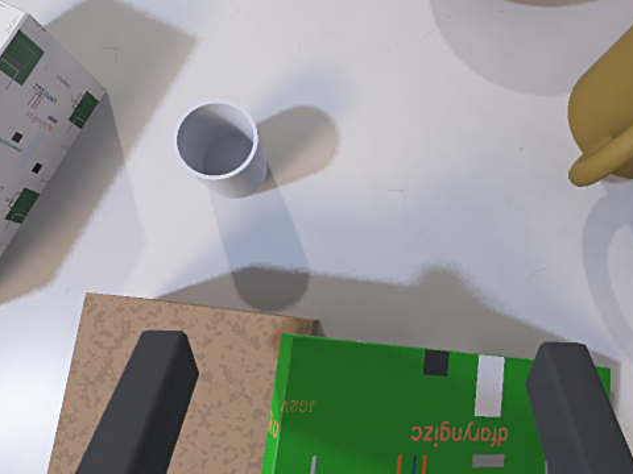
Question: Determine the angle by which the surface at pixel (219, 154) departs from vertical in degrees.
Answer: 90

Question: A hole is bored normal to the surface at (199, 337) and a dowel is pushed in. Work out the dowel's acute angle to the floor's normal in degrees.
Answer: 0

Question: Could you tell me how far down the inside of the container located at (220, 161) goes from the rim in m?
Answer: 0.034

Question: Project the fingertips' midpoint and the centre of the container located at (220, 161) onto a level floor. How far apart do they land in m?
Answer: 0.099

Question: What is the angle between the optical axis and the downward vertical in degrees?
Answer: 10

